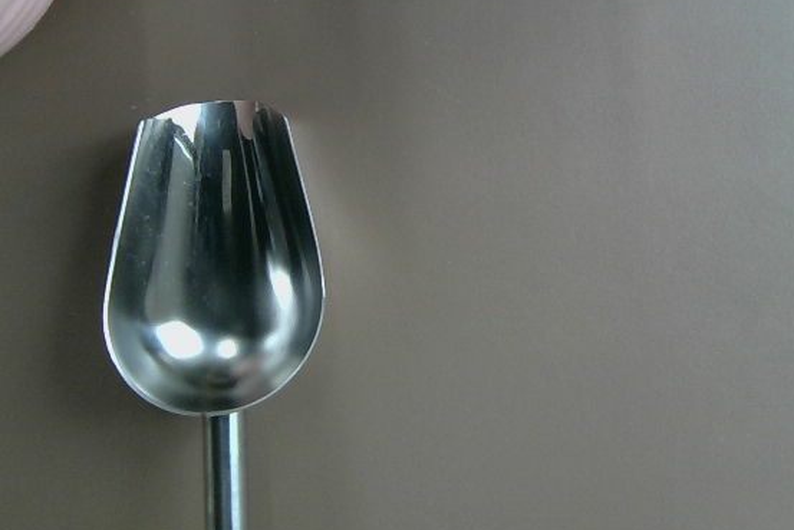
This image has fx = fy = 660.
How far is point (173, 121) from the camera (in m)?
0.32
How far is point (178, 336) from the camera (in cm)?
31.1
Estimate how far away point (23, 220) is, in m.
0.34
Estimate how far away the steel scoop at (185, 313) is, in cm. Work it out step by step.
Actual size ≈ 9.7 cm
Edge pixels: (103, 302), (317, 331)
Size in pixels = √((317 - 103)² + (331 - 302)²) = 216 px
Distance = focal length · actual size / size in pixels = 660 · 9.7 / 216 = 29.6 cm
